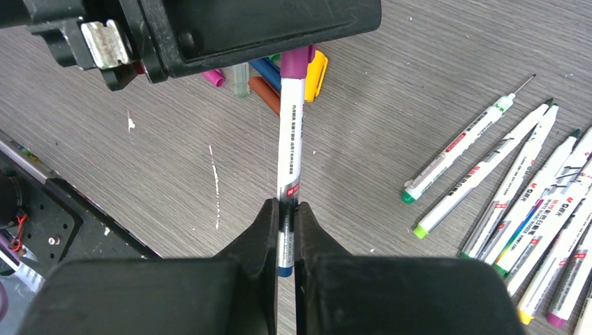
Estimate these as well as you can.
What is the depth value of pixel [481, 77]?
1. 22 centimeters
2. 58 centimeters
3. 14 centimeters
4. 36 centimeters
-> 1. 22 centimeters
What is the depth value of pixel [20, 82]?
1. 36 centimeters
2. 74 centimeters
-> 1. 36 centimeters
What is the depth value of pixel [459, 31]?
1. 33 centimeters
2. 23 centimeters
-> 2. 23 centimeters
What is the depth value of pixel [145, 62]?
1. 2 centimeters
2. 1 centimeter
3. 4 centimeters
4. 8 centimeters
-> 4. 8 centimeters
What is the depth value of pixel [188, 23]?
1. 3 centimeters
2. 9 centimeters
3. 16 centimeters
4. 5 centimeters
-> 2. 9 centimeters
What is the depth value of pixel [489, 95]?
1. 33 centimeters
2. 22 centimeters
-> 2. 22 centimeters
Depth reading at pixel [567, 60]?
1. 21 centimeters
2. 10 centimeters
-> 1. 21 centimeters
